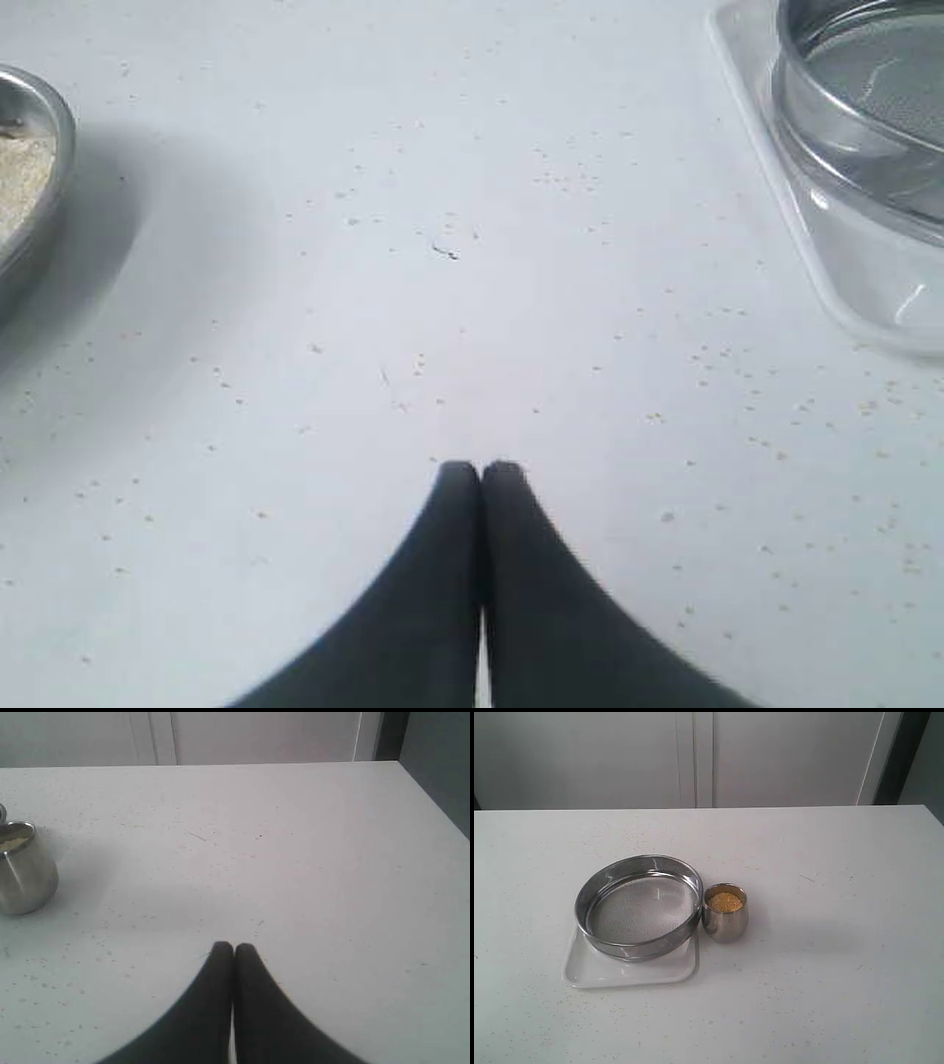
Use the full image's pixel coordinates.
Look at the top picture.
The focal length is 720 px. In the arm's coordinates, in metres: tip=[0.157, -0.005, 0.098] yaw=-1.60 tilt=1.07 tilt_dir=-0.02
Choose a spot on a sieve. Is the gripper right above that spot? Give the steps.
Sieve: pixel (870, 89)
Where the gripper would land: (484, 700)
Offset right in the image ≈ 0.200 m
Offset up in the image ≈ 0.277 m
Image right, in the arm's axes = (cos(yaw), sin(yaw)) = (cos(-1.60), sin(-1.60)) = (-0.029, -1.000)
Image up, in the arm's axes = (-sin(yaw), cos(yaw)) = (1.000, -0.029)
Move = offset right × image right + offset up × image up = 0.200 × (-0.029, -1.000) + 0.277 × (1.000, -0.029) = (0.271, -0.208) m
New position = tip + move = (0.157, -0.005) + (0.271, -0.208) = (0.428, -0.213) m
Distance to move = √(0.271² + (-0.208)²) = 0.342 m
Lined up (within 0.02 m)? 0.342 ≥ 0.02, so no
